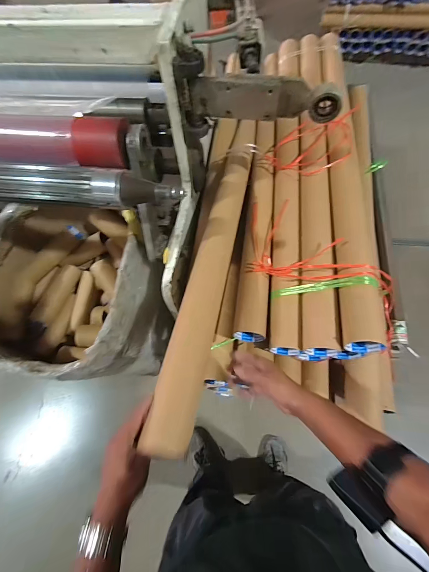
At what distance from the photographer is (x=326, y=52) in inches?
42.14

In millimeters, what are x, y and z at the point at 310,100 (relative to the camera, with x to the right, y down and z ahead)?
(204, -393, 596)

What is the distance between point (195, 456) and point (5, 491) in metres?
0.958

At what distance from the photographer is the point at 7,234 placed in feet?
3.118

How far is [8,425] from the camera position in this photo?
4.478 ft

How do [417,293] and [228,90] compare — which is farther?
[417,293]

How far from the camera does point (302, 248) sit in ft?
2.418

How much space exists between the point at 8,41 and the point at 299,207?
2.690 ft

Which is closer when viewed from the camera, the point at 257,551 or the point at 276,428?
the point at 257,551

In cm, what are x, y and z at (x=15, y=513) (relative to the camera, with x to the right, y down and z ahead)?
(-96.5, 110.2, 130.1)

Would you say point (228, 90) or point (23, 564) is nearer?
point (228, 90)

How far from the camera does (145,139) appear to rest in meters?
0.600

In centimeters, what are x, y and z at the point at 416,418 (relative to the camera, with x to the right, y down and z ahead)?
(99.5, 65.6, 134.8)

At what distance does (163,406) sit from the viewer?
1.442ft

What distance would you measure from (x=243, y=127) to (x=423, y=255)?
3.680 ft

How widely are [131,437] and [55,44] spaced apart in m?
0.847

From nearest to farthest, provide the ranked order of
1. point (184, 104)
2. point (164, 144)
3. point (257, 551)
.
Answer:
point (257, 551) < point (184, 104) < point (164, 144)

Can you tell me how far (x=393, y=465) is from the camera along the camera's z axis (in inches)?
13.44

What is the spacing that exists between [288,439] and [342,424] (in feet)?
3.197

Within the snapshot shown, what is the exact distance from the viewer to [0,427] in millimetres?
1354

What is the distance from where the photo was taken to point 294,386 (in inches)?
17.83

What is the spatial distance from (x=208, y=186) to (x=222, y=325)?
0.461 meters

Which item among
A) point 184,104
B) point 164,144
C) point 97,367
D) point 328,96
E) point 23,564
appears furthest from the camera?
point 23,564
